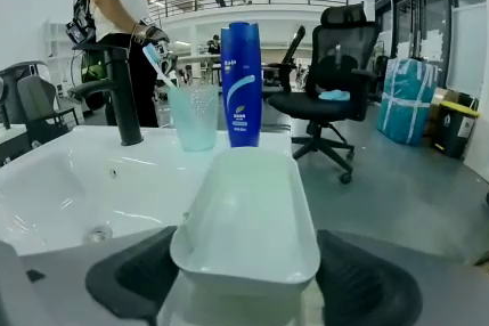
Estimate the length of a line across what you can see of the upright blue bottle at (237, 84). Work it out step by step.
Actual size ≈ 5.1 cm
Edge pixels: (223, 85), (262, 83)
Size in pixels = √((262 - 223)² + (85 - 83)²) = 39 px
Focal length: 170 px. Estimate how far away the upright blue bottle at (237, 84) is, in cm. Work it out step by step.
Distance from the camera = focal length · actual size / size in pixels = 170 · 5.1 / 39 = 22.2 cm
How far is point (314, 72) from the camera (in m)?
1.22
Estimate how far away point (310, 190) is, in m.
0.93
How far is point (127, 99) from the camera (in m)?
0.26
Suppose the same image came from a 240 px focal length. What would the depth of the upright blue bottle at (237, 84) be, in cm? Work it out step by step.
Distance from the camera = focal length · actual size / size in pixels = 240 · 5.1 / 39 = 31.4 cm
